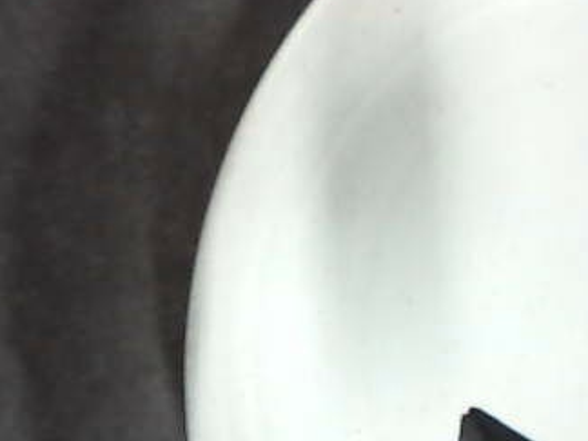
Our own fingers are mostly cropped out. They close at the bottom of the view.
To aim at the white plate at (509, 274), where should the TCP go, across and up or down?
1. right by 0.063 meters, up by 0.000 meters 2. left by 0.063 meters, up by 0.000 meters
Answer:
1
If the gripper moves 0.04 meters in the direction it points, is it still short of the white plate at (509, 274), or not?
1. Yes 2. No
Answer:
1
